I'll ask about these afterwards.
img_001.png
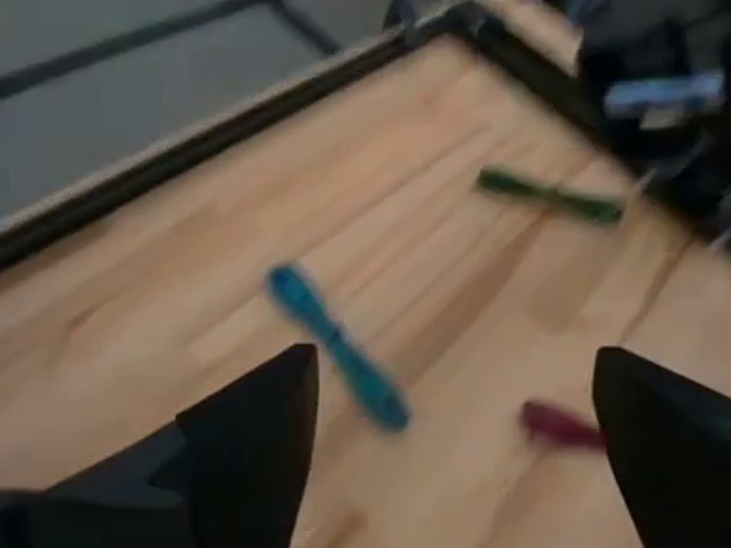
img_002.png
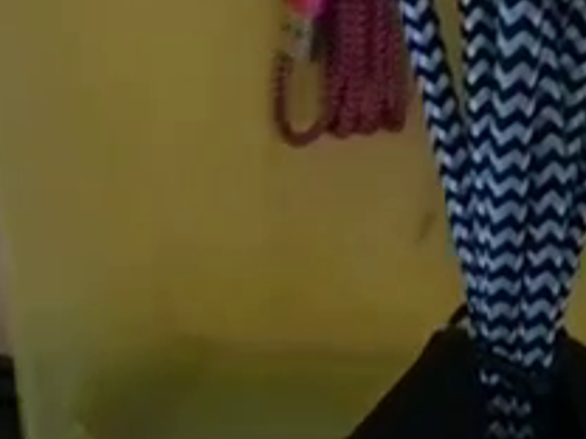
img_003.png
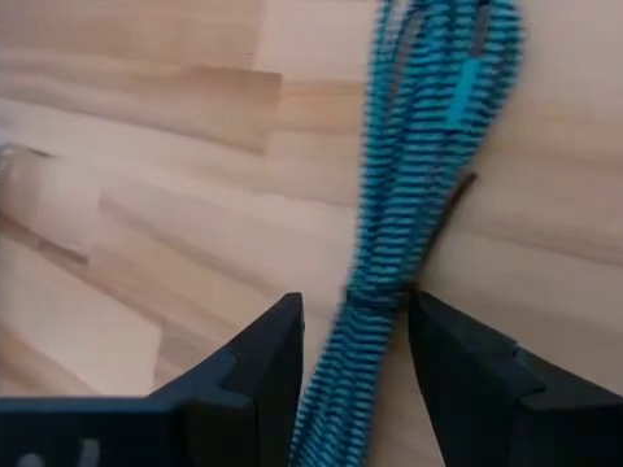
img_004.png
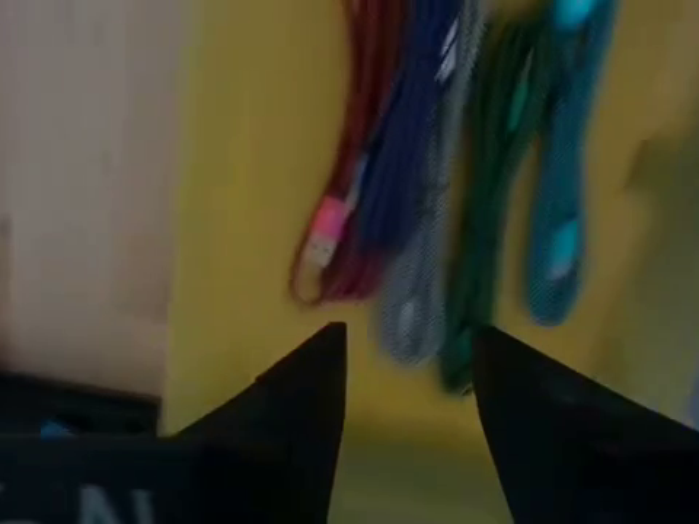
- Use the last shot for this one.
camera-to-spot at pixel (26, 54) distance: 196 millimetres
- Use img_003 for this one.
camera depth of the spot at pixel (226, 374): 64 millimetres
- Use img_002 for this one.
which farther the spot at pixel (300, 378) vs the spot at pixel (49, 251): the spot at pixel (300, 378)
